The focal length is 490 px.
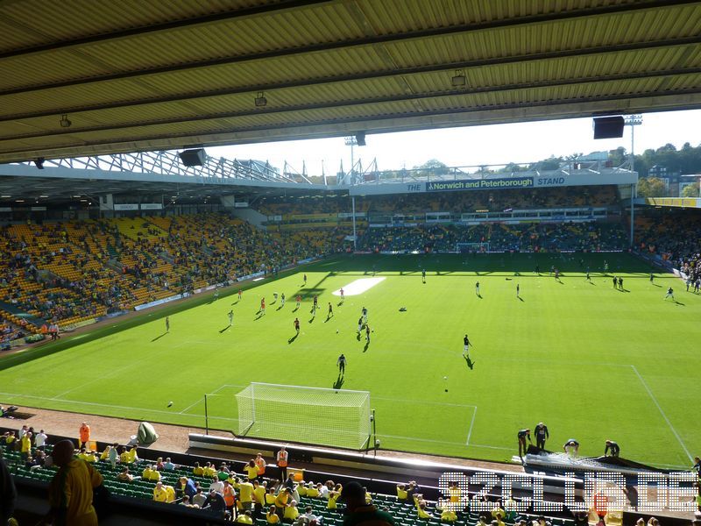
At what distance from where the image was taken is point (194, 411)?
60.8 ft

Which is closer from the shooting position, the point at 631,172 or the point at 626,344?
the point at 626,344

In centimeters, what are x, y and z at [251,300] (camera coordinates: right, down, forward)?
(-793, 300, 3928)

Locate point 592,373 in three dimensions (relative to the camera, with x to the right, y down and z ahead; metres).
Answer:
(9.98, 4.57, 20.11)

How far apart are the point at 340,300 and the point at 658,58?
100 ft

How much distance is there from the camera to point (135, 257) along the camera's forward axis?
4641cm

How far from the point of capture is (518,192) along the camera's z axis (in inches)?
2825

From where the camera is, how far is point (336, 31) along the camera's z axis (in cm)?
720

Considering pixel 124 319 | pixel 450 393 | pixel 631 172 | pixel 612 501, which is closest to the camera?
pixel 612 501

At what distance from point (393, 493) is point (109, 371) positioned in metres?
16.8

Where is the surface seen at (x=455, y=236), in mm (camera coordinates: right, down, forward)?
(14475, -3695, 67500)

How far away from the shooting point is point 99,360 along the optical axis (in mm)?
25359

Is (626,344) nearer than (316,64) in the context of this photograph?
No

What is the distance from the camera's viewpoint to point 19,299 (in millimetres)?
33562

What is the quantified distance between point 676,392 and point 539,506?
9869 millimetres

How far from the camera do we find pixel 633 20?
21.6 feet

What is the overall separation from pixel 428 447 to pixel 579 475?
4.29 m

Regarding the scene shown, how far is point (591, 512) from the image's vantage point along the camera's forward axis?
10953mm

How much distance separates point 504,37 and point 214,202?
6365 cm

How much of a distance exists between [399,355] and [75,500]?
810 inches

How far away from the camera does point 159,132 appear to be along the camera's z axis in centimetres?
1289

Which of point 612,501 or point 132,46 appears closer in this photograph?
point 132,46

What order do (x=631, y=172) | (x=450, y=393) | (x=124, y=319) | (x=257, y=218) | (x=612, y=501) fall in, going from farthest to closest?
(x=257, y=218), (x=631, y=172), (x=124, y=319), (x=450, y=393), (x=612, y=501)
